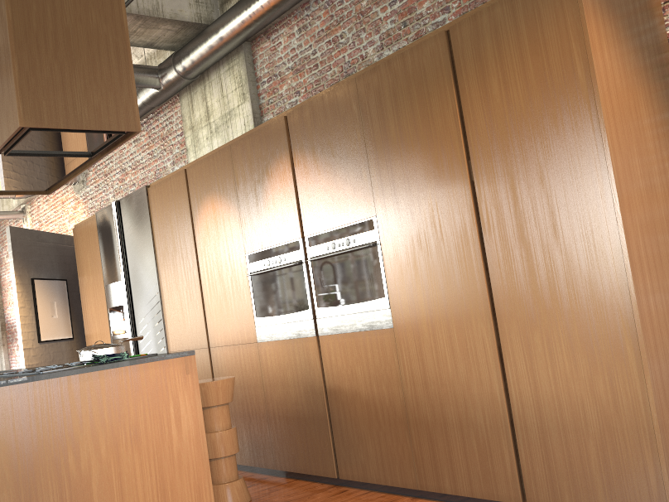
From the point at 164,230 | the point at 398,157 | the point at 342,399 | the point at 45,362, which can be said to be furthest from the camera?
the point at 45,362

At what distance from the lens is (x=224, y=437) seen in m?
5.60

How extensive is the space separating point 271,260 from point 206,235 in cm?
110

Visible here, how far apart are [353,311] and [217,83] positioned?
155 inches

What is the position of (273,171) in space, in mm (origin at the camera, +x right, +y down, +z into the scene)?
(-510, -668, 6131)

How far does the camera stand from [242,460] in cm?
681

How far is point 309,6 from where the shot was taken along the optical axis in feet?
23.2

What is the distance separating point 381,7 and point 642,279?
11.7 feet

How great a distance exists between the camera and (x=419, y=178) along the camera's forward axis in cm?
486

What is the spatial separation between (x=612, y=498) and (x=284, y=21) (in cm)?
539

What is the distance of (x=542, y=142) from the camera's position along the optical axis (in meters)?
4.12

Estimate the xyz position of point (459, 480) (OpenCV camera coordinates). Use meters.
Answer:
(0.81, 1.48, 4.74)

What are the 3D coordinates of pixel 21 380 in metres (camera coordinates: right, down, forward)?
(-1.48, 0.61, 3.41)

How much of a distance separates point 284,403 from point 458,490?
192cm

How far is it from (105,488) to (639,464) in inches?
106

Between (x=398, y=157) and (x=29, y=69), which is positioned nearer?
(x=29, y=69)

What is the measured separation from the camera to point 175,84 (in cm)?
838

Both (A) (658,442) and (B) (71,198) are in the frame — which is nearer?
(A) (658,442)

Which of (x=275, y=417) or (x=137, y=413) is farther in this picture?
(x=275, y=417)

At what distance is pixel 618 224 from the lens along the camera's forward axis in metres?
3.80

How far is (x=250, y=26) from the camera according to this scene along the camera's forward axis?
23.4 ft

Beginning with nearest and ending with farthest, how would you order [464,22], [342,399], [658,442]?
[658,442]
[464,22]
[342,399]

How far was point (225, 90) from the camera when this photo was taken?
8134 millimetres
